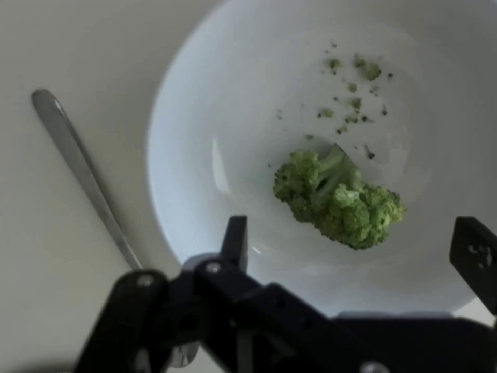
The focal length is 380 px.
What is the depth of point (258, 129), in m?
0.201
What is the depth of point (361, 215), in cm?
18.2
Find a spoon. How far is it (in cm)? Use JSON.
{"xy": [81, 167], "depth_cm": 22.0}
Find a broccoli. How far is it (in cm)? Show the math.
Location: (358, 212)
Edges: (314, 226), (359, 170)
Apparent size = √((359 − 314)² + (226 − 170)²) = 72 px
Actual size ≈ 3.7 cm
Distance = focal length × actual size / apparent size = 380 × 3.7 / 72 = 19.5 cm
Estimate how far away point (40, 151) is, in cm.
22.0
